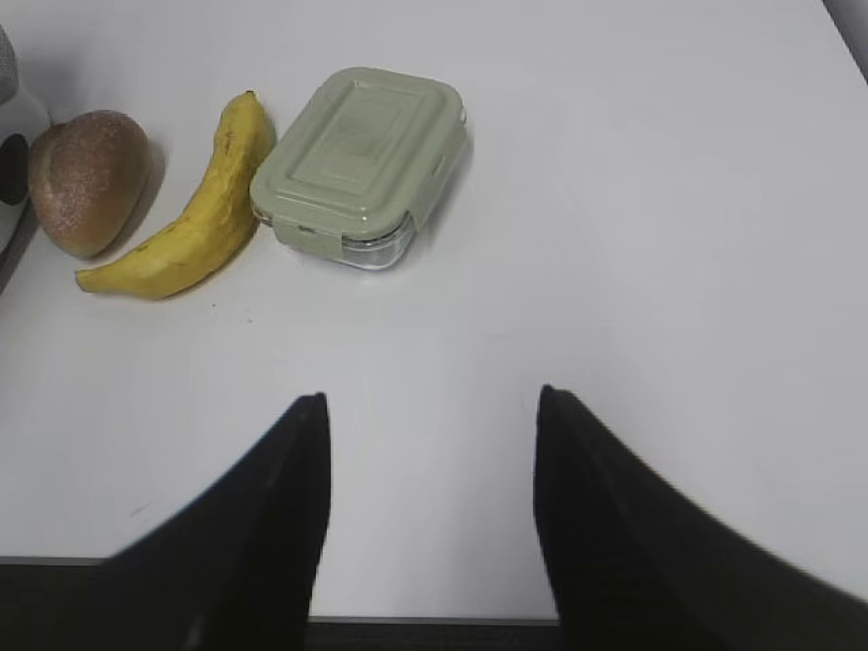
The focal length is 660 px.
> what is distance of the lunch box at pixel (364, 164) to the camera
405 mm
> distance from camera to the banana at pixel (198, 204)?
423 mm
> Does the width of the bread at pixel (90, 178) exceed 200 mm? Reply YES or NO.
NO
> is the lunch box at pixel (364, 164) thinner than 200 mm across
Reply YES or NO.
YES
> From where this photo was taken, how far away is the bread at pixel (90, 178)?
422 mm
